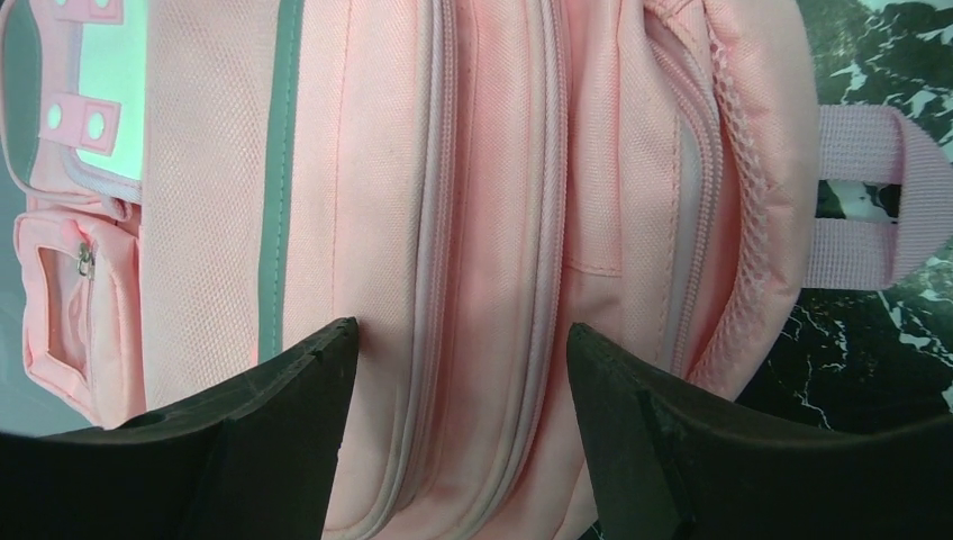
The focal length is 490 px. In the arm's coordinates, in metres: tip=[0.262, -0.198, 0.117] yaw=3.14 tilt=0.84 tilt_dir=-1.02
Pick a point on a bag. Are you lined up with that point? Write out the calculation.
Bag: pixel (481, 173)
Going straight down, the gripper lands at: (461, 331)
Gap right in the picture ≈ 0.004 m
Gap up in the picture ≈ 0.048 m
Picture right, in the arm's axes = (cos(yaw), sin(yaw)) = (cos(3.14), sin(3.14)) = (-1.000, 0.002)
Picture up, in the arm's axes = (-sin(yaw), cos(yaw)) = (-0.002, -1.000)
Move = gap right · picture right + gap up · picture up = 0.004 · (-1.000, 0.002) + 0.048 · (-0.002, -1.000) = (-0.004, -0.048) m
Target = tip + move = (0.262, -0.198) + (-0.004, -0.048) = (0.258, -0.246) m
Length of the move = √((-0.004)² + (-0.048)²) = 0.048 m
Lined up (within 0.02 m)? 0.048 ≥ 0.02, so no
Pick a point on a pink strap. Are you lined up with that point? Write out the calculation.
Pink strap: pixel (878, 151)
Going straight down, the gripper lands at: (461, 331)
Gap right in the picture ≈ 0.110 m
Gap up in the picture ≈ 0.056 m
Picture right, in the arm's axes = (cos(yaw), sin(yaw)) = (cos(3.14), sin(3.14)) = (-1.000, 0.002)
Picture up, in the arm's axes = (-sin(yaw), cos(yaw)) = (-0.002, -1.000)
Move = gap right · picture right + gap up · picture up = 0.110 · (-1.000, 0.002) + 0.056 · (-0.002, -1.000) = (-0.110, -0.056) m
Target = tip + move = (0.262, -0.198) + (-0.110, -0.056) = (0.152, -0.254) m
Length of the move = √((-0.110)² + (-0.056)²) = 0.123 m
Lined up (within 0.02 m)? 0.123 ≥ 0.02, so no
